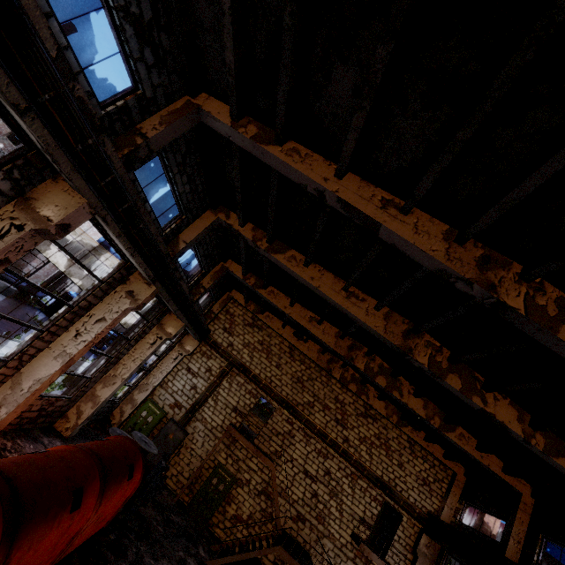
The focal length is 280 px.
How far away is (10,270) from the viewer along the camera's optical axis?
636 centimetres

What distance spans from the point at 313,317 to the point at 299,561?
415 inches

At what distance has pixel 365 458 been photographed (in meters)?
16.4

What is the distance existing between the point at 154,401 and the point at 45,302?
74.0 feet

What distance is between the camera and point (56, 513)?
5516mm

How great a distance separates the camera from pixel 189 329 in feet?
48.9

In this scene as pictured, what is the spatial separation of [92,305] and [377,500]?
1732cm

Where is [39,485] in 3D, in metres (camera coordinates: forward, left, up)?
(5.29, 4.56, -3.81)

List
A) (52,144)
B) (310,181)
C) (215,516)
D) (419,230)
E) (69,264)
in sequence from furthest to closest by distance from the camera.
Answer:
1. (69,264)
2. (215,516)
3. (310,181)
4. (419,230)
5. (52,144)

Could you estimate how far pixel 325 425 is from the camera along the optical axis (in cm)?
1691

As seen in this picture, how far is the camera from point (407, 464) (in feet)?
54.0

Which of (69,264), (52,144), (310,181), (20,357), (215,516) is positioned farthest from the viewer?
(69,264)

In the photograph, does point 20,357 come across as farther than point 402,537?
No

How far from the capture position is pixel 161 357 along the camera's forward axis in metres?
16.8

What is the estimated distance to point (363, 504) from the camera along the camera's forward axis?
1547cm

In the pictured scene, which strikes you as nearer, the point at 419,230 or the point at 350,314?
the point at 419,230

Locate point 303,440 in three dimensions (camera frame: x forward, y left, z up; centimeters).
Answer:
(1647, -121, -919)

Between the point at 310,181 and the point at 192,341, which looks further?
the point at 192,341

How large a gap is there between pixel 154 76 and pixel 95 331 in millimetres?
7405

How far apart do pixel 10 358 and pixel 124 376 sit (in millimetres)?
5264

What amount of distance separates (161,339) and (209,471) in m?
8.06

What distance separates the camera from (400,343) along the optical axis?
32.2ft

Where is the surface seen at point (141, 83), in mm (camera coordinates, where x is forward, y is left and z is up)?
(6195, 3088, 4366)
